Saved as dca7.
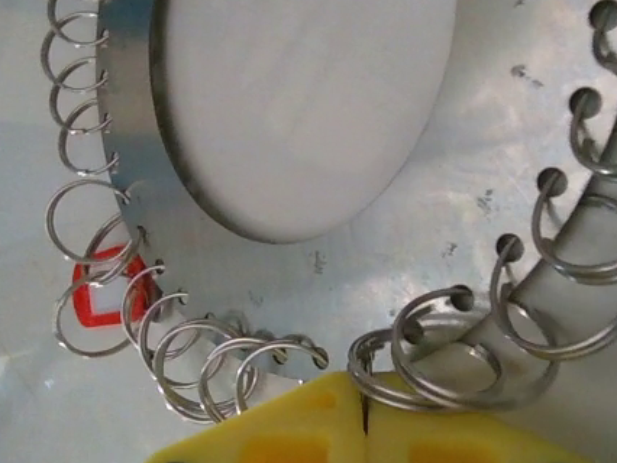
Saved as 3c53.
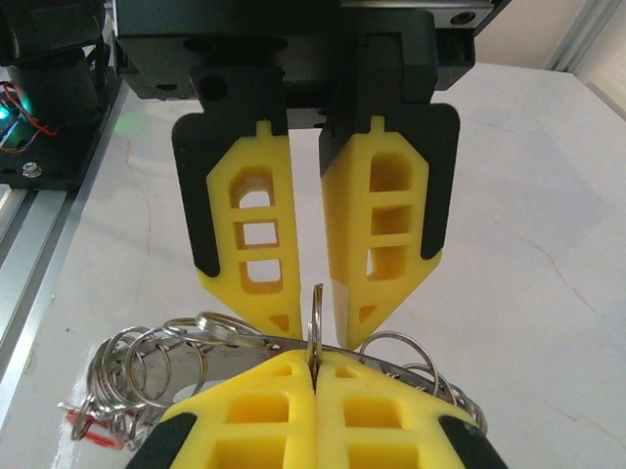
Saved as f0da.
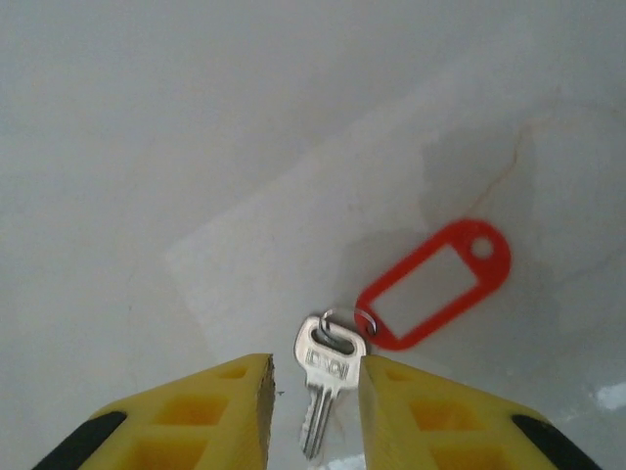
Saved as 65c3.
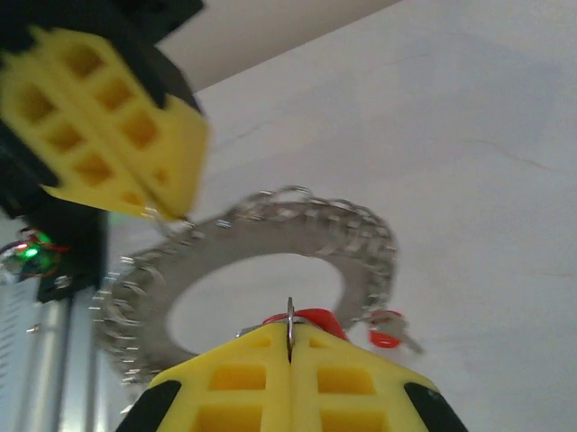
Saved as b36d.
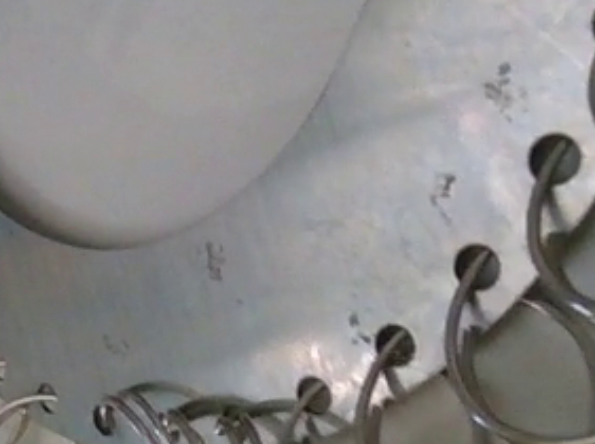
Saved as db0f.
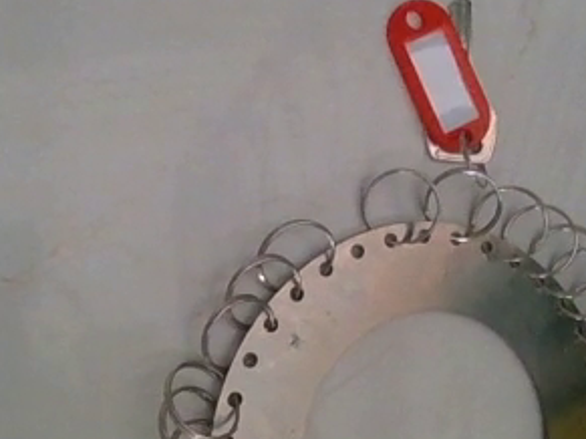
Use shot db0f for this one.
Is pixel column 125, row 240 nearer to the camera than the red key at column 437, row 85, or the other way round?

pixel column 125, row 240

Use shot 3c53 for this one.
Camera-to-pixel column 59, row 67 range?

about 316 mm

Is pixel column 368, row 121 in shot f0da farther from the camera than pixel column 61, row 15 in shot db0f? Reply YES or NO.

NO

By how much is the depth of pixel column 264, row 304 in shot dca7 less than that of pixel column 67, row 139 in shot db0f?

88 mm

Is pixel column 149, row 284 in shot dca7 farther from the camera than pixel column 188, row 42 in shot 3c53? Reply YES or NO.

YES

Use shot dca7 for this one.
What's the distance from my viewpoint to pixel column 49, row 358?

about 211 mm

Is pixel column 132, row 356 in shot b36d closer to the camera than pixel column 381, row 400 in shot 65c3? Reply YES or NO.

NO

